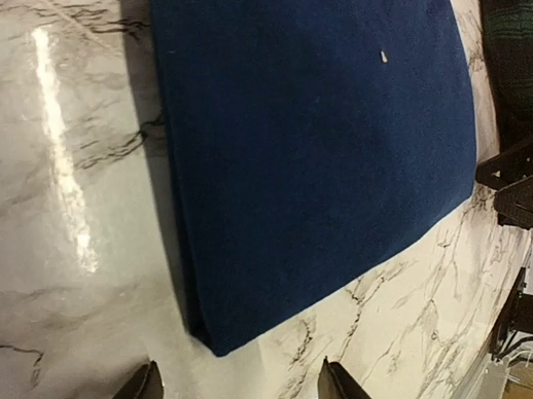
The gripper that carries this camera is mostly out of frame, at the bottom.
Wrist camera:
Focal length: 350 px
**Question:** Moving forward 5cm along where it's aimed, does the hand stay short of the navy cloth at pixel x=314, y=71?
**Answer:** Yes.

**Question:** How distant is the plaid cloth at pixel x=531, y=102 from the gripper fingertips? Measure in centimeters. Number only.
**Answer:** 37.1

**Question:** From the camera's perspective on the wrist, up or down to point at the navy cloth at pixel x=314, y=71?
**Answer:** up

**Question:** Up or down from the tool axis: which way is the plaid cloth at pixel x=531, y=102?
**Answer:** up

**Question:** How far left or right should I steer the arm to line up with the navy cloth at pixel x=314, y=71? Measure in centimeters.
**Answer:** 2.6 to the right

